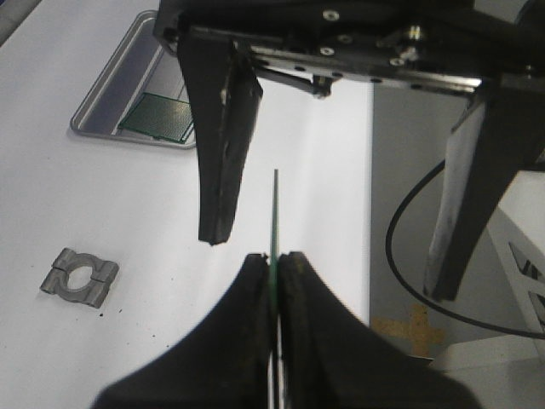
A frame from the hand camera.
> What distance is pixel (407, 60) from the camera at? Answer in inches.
I'd estimate 5.6 inches.
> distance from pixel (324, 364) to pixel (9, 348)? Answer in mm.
Somewhere around 351 millimetres.
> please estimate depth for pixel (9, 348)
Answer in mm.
Close to 326 millimetres.
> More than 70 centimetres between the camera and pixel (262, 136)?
no
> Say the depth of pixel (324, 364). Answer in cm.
6.5 centimetres.
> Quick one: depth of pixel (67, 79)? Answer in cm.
Approximately 51.8 centimetres.
